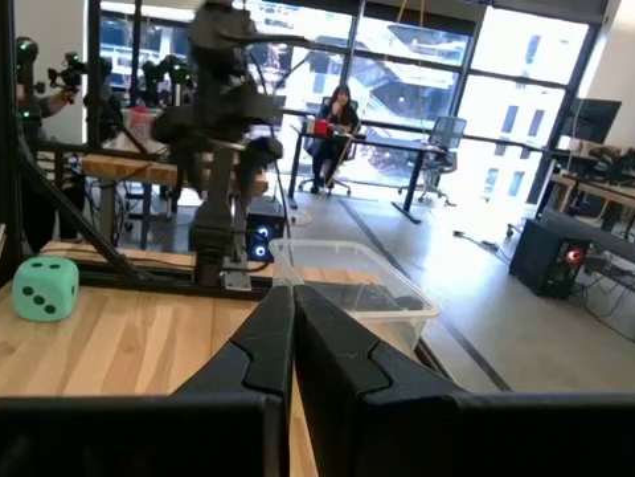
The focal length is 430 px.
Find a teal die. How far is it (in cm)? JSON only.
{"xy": [45, 289], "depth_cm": 65.6}
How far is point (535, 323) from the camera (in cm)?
267.9
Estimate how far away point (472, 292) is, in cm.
301.1
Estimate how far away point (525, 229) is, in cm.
328.7
